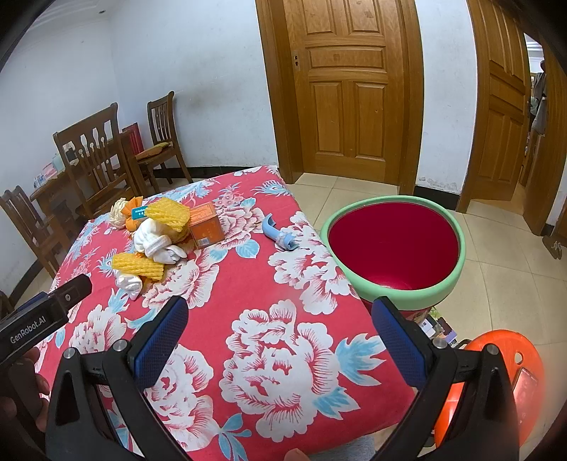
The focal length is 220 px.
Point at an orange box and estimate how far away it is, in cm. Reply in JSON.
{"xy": [205, 228], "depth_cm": 29.2}
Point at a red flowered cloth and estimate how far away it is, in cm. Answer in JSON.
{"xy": [280, 362], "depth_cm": 17.1}
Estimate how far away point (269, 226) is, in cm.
30.3
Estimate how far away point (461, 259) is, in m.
0.232
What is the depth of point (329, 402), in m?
0.137
